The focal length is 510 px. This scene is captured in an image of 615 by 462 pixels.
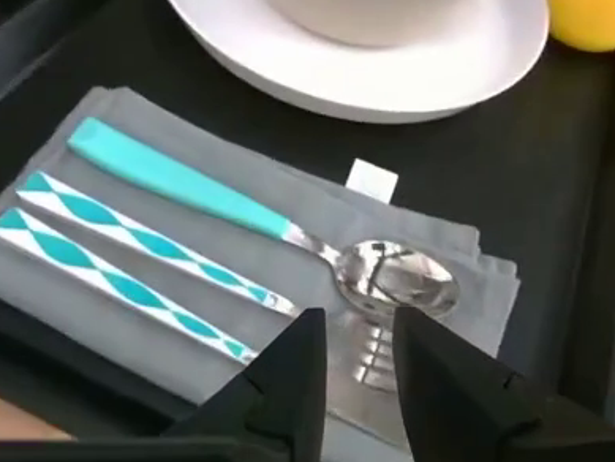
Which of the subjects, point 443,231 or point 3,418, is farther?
point 443,231

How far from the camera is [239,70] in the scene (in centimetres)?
27.7

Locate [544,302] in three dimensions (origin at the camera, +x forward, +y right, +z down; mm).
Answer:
(263, 124, 38)

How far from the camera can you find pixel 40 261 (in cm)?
22.1

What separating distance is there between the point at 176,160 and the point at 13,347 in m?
0.107

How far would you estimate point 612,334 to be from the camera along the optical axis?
24.2cm

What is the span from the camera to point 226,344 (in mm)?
217

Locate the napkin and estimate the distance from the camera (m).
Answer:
(7, 258), 0.220 m

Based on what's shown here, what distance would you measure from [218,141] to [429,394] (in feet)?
0.676

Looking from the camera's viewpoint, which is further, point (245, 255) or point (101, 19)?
point (101, 19)

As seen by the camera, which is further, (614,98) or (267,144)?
(614,98)

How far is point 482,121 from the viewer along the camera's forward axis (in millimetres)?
318

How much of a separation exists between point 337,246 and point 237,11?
16.2 cm

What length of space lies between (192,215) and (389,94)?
0.141 metres

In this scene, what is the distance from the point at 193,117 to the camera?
0.911ft

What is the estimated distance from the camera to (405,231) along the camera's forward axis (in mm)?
261

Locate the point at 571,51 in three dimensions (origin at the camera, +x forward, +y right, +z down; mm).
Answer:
(368, 190, -129)

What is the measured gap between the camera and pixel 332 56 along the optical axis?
314 millimetres
